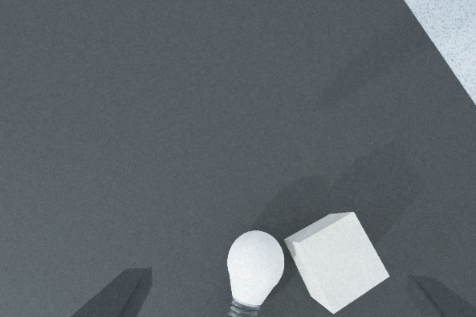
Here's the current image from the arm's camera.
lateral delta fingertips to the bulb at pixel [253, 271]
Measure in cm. left by 0.9
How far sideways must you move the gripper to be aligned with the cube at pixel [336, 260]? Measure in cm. right by 2.8
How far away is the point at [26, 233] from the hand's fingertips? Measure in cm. 13.2
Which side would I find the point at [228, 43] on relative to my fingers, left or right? left
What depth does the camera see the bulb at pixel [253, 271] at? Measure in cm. 12.1
